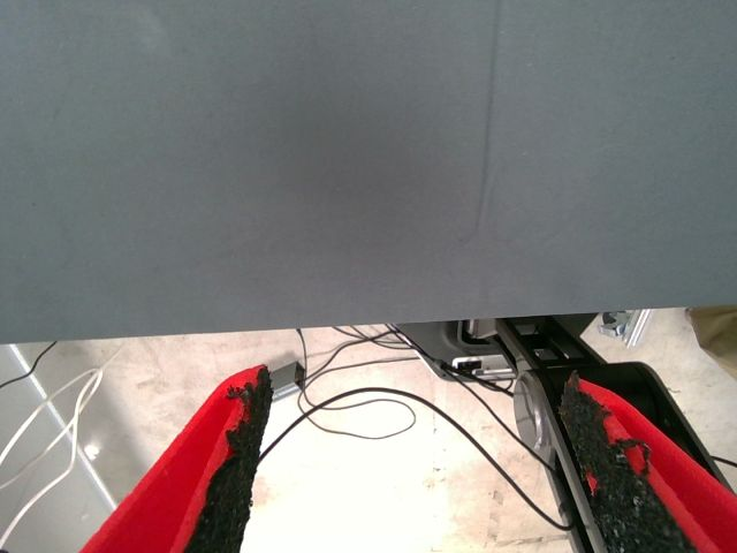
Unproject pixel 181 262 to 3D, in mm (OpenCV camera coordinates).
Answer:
(-126, -13, 290)

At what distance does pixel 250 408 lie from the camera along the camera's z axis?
3.30 inches

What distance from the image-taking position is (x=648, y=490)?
0.07 metres

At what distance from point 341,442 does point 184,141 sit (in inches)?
67.69

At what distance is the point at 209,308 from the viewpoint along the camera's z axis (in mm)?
310

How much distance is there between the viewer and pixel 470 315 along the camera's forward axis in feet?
1.05

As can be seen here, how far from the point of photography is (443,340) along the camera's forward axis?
40.88 inches

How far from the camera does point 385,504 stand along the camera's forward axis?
203.2cm

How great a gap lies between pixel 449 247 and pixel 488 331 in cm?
76.4

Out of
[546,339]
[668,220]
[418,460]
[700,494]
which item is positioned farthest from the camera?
[418,460]

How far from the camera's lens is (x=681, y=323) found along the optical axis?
1.50 m

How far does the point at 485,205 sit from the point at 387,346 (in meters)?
1.29

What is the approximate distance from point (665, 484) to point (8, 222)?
1.125ft

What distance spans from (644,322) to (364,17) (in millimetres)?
1474

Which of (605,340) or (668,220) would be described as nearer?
(668,220)

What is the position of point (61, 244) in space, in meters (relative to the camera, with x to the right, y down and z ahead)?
(-0.198, -0.024, 0.280)

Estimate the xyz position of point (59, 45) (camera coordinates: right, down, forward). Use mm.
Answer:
(-158, -118, 222)

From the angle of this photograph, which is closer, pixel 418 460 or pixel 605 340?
pixel 605 340

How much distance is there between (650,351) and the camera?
1.55m

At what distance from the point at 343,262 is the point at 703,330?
4.695 ft

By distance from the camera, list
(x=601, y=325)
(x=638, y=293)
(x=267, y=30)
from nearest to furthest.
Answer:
(x=267, y=30) < (x=638, y=293) < (x=601, y=325)

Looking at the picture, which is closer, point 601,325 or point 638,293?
point 638,293

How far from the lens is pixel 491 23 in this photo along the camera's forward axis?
8.81 inches
